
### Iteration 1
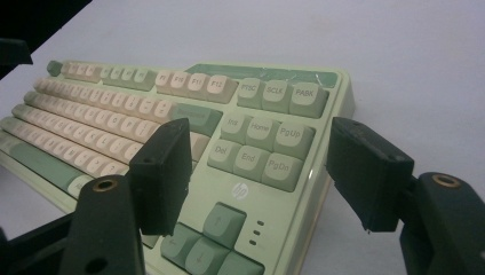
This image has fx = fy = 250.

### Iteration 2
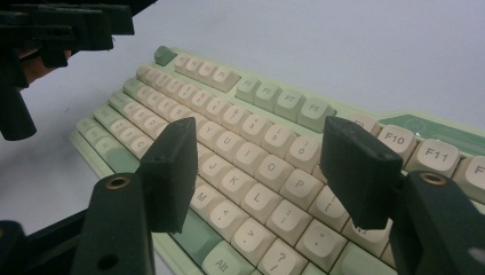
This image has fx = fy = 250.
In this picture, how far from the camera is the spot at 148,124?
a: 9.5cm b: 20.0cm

b

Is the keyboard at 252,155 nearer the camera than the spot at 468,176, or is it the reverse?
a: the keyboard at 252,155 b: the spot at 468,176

b

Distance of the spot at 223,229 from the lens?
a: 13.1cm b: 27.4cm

a

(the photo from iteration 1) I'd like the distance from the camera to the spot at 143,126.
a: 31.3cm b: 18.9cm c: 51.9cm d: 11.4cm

b

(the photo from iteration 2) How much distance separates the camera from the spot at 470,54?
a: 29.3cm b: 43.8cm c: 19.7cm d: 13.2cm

c

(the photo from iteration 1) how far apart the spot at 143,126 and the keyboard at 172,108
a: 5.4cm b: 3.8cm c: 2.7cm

c

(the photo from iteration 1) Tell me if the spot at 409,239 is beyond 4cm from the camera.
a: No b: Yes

b

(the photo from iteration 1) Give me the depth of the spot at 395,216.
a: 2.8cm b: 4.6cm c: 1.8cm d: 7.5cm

d

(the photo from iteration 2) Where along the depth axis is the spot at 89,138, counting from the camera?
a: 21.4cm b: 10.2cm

a

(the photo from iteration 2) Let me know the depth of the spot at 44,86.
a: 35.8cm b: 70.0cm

a

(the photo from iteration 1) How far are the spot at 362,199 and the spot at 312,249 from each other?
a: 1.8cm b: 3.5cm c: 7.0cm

c

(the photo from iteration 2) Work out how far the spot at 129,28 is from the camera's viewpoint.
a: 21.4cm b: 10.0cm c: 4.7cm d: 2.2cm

a

